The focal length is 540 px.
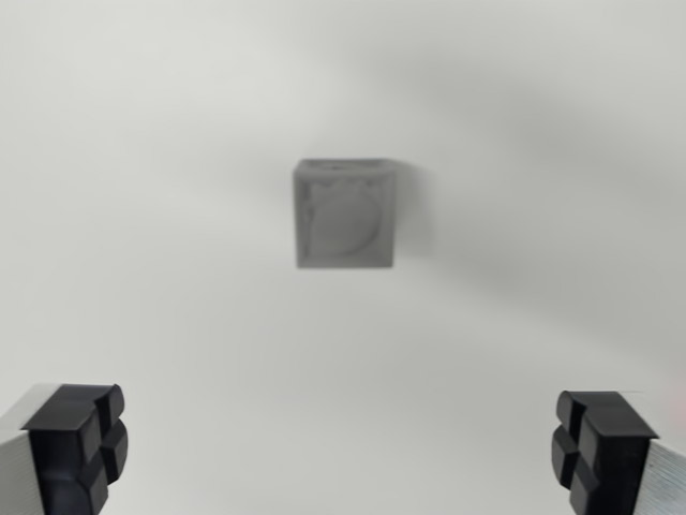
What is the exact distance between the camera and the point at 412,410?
38.3cm

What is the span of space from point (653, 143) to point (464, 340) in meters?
0.168

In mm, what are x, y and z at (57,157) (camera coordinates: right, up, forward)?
(-181, 63, 336)

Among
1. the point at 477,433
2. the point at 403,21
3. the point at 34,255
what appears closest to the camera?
the point at 403,21

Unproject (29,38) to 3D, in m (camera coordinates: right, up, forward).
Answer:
(-0.187, 0.129, 0.318)

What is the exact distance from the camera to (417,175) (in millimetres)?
336

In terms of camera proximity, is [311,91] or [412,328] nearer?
[311,91]

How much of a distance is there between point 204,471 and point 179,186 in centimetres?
20.9

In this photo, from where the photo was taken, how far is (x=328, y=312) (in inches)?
14.27

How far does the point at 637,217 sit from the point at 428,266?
5.24 inches

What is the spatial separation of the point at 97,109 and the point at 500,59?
241 millimetres

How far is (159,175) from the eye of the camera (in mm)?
338

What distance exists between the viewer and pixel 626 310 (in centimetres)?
36.1

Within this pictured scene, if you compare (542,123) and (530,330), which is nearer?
(542,123)

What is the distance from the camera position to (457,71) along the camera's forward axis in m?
0.319

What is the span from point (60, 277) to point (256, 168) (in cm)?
15.0

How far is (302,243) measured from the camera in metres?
0.294

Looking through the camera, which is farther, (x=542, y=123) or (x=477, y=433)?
(x=477, y=433)

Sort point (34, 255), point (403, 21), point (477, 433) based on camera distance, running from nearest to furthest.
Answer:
point (403, 21)
point (34, 255)
point (477, 433)

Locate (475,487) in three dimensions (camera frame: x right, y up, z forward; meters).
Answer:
(0.091, -0.167, 0.400)

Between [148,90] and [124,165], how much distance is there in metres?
0.048

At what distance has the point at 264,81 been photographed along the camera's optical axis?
322 millimetres

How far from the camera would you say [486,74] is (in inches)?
12.58
